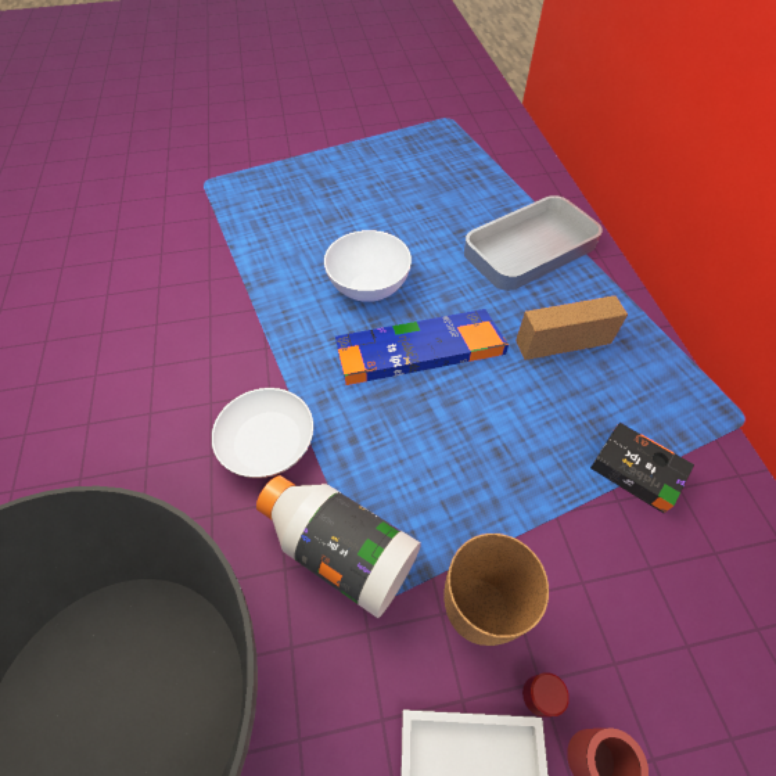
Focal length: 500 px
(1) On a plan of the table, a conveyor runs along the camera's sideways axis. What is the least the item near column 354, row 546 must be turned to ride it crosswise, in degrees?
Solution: 57
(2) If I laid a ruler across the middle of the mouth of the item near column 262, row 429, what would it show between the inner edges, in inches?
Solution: 3.1
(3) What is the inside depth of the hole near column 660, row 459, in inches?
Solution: 0.2
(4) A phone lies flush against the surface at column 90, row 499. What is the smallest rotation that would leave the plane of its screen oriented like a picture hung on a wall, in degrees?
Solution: 7
